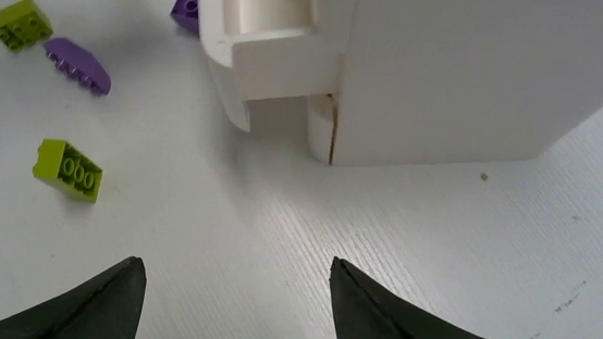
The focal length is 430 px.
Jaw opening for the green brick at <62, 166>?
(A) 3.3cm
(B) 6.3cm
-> (A)
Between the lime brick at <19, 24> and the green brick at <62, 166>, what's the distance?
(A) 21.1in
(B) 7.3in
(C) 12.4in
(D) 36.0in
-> (B)
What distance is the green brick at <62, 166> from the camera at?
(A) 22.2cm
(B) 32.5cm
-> (B)
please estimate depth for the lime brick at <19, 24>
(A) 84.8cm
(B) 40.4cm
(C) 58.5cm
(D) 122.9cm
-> (B)
